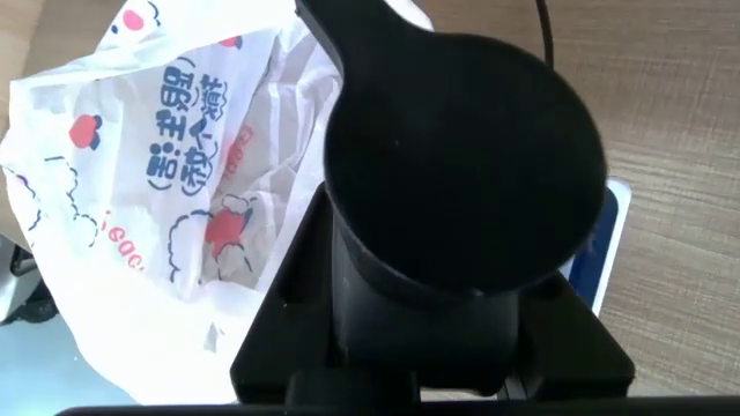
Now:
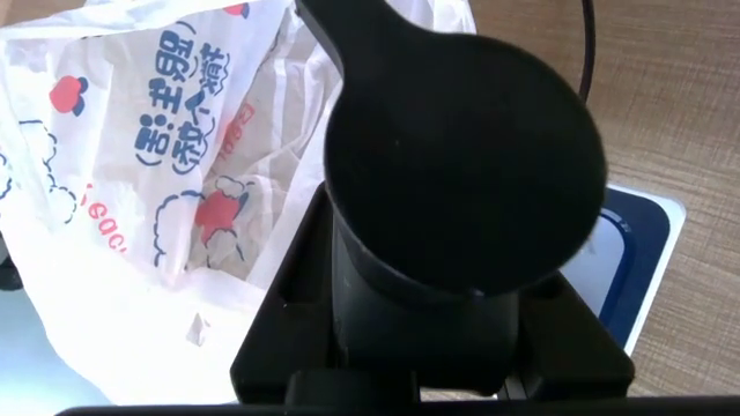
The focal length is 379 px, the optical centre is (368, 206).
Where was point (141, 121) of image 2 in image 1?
[151, 150]
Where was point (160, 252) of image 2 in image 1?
[175, 269]
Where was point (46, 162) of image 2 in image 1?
[69, 193]
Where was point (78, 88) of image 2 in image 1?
[93, 125]
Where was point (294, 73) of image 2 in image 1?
[286, 95]
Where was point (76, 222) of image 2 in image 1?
[99, 245]
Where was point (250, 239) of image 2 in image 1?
[256, 251]
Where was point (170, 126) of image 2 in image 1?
[177, 152]
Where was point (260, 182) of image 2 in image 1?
[262, 197]
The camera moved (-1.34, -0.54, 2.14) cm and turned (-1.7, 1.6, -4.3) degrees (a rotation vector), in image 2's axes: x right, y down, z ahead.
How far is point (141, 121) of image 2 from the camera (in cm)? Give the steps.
Same point in image 1: (151, 150)
Lens distortion: small
Without the rotation = (151, 150) rotated by (1.7, -1.6, 4.3) degrees = (141, 121)
Shift in x = 141 - 141 = 0 px, too small to triangulate
Depth by eye: about 28.8 cm
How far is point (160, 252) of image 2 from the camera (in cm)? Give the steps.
Same point in image 1: (175, 269)
Lens distortion: small
Without the rotation = (175, 269) rotated by (1.7, -1.6, 4.3) degrees = (158, 243)
Shift in y = 243 - 252 = -9 px, too small to triangulate
Depth by eye: about 29.3 cm
